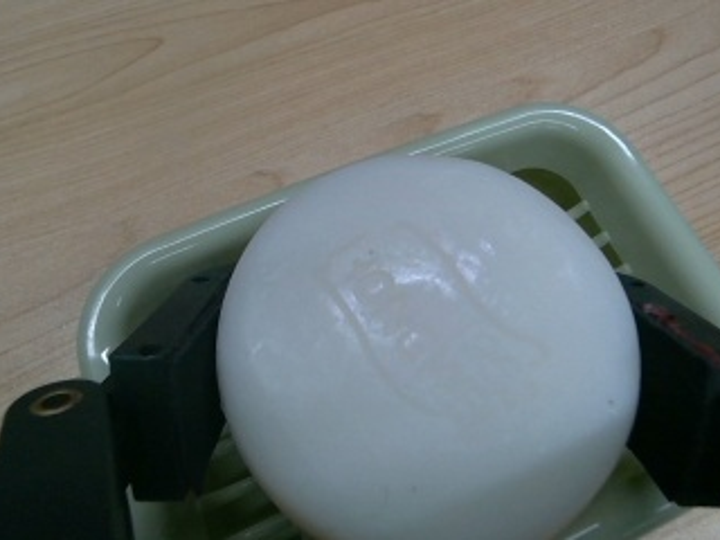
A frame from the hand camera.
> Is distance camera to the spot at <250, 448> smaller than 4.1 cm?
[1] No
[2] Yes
1
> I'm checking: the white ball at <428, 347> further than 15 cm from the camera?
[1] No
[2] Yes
1
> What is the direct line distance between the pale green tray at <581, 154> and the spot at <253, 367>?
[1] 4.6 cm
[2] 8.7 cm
2
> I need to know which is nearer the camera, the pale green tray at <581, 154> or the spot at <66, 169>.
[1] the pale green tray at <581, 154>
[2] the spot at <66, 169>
1
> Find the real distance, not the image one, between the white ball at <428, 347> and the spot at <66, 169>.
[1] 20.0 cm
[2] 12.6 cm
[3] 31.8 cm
2
